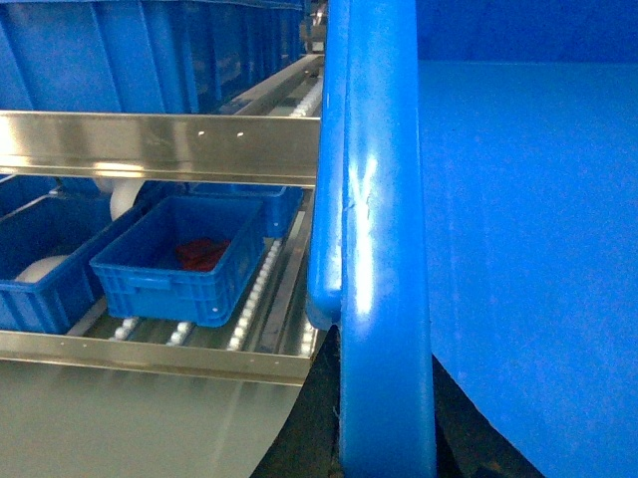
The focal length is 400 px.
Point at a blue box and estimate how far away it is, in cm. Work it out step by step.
Location: (145, 283)
Edges: (97, 255), (256, 264)
Size in pixels = sqrt((256 - 97)^2 + (264 - 255)^2) = 159 px
Physical size ≈ 38.5 cm
Distance from the camera = focal length * physical size / size in pixels = 400 * 38.5 / 159 = 96.9 cm
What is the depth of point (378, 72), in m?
0.089
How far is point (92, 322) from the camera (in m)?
1.002
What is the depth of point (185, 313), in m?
0.960
